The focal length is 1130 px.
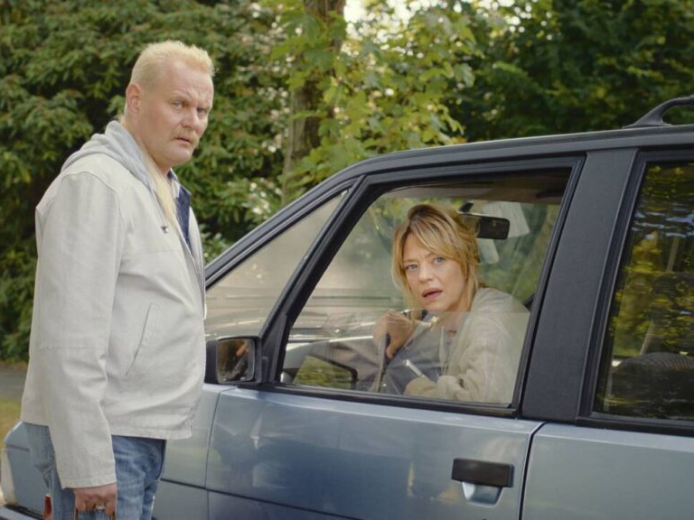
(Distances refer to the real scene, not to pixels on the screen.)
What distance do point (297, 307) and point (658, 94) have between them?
29.6 ft

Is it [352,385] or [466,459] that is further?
[352,385]

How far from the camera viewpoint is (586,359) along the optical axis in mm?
2271

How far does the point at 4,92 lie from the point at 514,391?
40.5 feet

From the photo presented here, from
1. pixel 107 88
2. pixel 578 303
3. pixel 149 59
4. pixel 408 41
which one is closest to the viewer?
pixel 578 303

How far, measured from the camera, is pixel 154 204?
265 centimetres

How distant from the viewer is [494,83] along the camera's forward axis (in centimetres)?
1208

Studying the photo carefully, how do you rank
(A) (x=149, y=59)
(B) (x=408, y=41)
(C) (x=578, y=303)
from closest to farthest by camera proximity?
(C) (x=578, y=303), (A) (x=149, y=59), (B) (x=408, y=41)

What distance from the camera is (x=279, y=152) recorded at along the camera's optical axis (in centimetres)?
1306

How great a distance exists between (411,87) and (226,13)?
21.7 ft

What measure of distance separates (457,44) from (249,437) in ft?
16.7

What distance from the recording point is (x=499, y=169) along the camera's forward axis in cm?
265

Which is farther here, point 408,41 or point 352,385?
point 408,41

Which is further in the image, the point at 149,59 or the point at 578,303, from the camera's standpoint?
the point at 149,59

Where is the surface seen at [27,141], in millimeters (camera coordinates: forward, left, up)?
(13789, 3872, 1441)

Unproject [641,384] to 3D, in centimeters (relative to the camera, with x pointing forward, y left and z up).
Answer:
(225, -59, -25)

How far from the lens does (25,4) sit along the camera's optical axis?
46.5 ft

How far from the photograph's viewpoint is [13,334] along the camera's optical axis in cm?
1478

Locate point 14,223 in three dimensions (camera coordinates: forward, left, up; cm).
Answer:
(1532, 447, 49)

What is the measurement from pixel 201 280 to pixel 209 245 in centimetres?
838

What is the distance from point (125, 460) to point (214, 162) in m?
10.2

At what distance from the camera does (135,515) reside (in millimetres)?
2602

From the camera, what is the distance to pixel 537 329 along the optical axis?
7.82 feet
